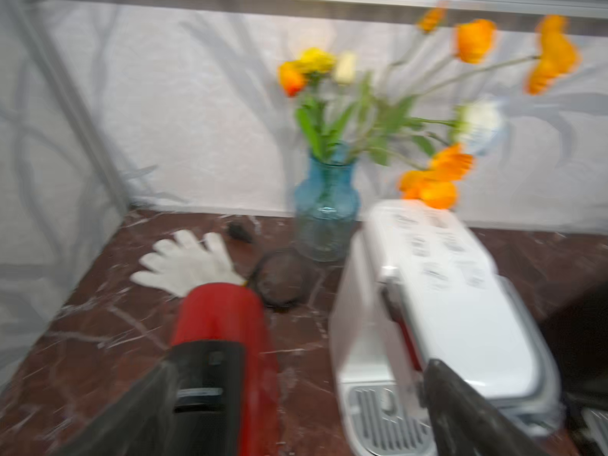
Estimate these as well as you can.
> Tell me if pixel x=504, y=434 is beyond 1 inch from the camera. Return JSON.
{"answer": true}
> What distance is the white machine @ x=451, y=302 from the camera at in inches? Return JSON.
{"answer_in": 7.7}
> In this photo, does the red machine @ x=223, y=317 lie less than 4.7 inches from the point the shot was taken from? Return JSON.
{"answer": false}
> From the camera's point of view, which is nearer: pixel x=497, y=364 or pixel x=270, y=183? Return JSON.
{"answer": "pixel x=497, y=364"}
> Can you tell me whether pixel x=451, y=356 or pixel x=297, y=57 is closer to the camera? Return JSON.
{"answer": "pixel x=451, y=356"}
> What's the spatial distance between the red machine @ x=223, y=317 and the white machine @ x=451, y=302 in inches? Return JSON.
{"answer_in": 7.2}
